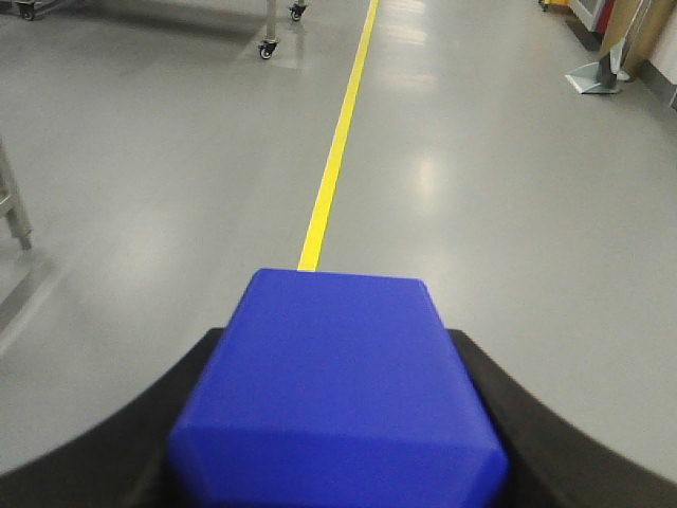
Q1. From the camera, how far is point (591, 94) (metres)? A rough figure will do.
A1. Around 2.93 m.

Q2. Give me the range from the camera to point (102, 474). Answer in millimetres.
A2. Around 73 mm.

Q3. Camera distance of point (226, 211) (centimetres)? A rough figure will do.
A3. Around 178 cm.

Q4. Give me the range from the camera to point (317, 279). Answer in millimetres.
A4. Around 121 mm.

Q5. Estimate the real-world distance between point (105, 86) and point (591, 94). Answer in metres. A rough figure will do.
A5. Around 2.53 m.

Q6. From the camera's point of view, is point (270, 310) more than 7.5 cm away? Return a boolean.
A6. True

